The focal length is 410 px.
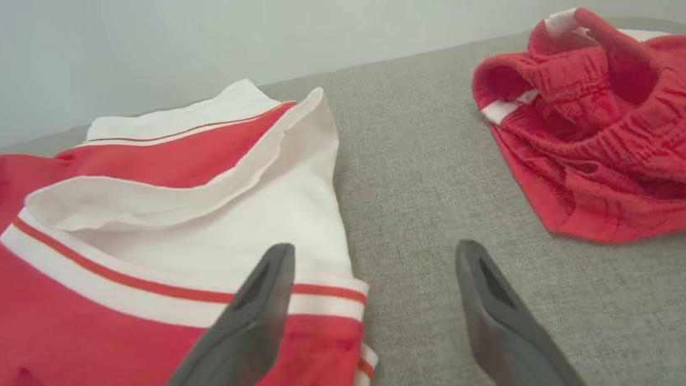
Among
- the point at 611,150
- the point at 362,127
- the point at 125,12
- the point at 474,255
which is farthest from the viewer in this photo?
the point at 125,12

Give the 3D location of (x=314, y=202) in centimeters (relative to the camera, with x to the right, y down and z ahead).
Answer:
(-1.1, 0.4, 16.8)

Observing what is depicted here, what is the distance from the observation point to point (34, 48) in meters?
0.51

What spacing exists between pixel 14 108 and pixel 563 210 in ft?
2.13

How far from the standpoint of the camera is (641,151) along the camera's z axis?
0.13 meters

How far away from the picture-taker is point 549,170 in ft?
0.56

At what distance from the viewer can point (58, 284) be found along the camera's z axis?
6.25 inches

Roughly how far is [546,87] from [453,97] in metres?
0.09

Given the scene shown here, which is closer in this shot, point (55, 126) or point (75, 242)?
point (75, 242)

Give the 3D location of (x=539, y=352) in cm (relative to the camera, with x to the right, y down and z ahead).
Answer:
(3.5, 2.9, 6.9)

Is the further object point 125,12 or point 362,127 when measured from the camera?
point 125,12

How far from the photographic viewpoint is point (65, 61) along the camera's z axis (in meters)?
0.52

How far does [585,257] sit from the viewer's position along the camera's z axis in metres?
0.14

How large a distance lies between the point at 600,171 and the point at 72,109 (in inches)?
23.97

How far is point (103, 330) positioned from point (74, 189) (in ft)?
0.19

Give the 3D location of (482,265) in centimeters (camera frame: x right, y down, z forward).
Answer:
(3.3, 1.7, 9.3)

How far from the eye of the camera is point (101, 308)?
0.15 m

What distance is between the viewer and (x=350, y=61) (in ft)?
1.71

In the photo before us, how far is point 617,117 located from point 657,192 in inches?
1.26

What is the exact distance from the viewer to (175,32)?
1.649 feet

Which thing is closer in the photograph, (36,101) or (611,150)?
(611,150)

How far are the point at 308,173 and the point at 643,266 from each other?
135 mm

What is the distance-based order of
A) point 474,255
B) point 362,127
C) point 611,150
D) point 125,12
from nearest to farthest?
point 474,255
point 611,150
point 362,127
point 125,12
